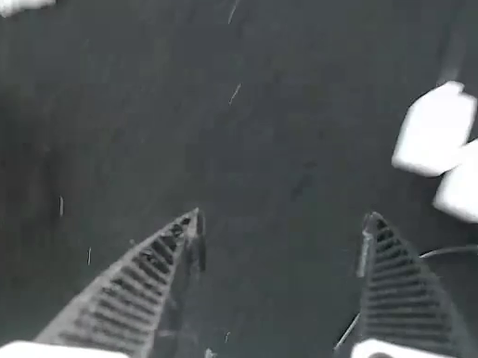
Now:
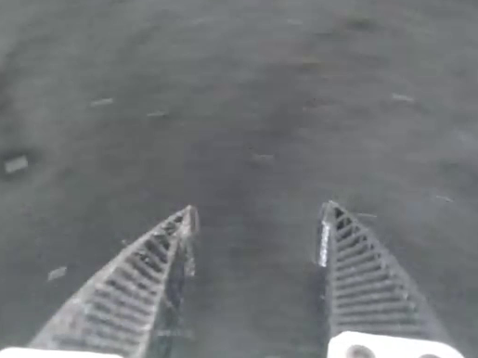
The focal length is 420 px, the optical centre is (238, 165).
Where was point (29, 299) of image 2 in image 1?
[68, 279]
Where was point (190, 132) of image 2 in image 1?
[136, 185]
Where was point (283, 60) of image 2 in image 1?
[177, 143]
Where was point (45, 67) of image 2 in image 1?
[60, 164]
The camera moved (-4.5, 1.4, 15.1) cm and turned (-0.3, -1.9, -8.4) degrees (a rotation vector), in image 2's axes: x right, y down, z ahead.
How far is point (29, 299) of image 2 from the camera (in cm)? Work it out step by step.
In image 1: (68, 279)
Lens distortion: small
With the camera's turn undone = (68, 279) rotated by (0.3, 1.9, 8.4) degrees = (70, 251)
Shift in y = 251 − 299 = -48 px
Pixels from centre = 251 − 165 = 86 px
Depth = (focal length × move down − pixels from centre × move ahead) ÷ shift = (420 × 1.4 − 86 × 15.1) ÷ (-48) = (588 − 1298.6) ÷ (-48) = -710.6 ÷ (-48) = 14.8 cm
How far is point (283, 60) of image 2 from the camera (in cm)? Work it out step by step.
In image 1: (177, 143)
Lens distortion: small
With the camera's turn undone = (177, 143) rotated by (0.3, 1.9, 8.4) degrees = (195, 133)
Shift in x = 195 − 283 = -88 px
Pixels from centre = 195 − 238 = -43 px
Depth = (focal length × move right − pixels from centre × move ahead) ÷ shift = (420 × (-4.5) − (-43) × 15.1) ÷ (-88) = (-1890 − (-649.3)) ÷ (-88) = -1240.7 ÷ (-88) = 14.1 cm
